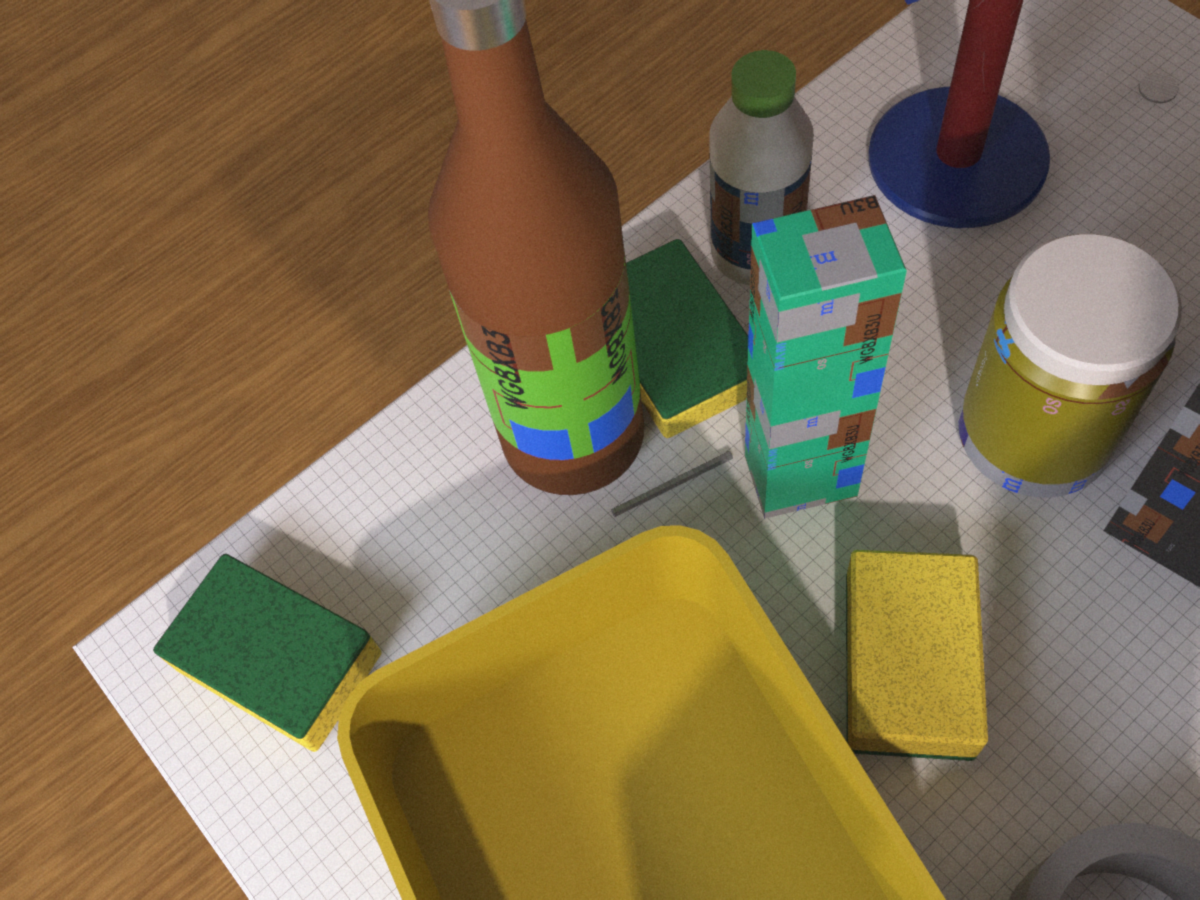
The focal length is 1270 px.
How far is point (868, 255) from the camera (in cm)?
46.8
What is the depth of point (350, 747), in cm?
51.6
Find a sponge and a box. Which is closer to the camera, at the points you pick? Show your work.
Sponge: at (268, 651), depth ≈ 59.1 cm
Box: at (817, 350), depth ≈ 50.0 cm
Depths: 50.0 < 59.1
Closer to the camera: box
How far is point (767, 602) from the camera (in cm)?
61.2
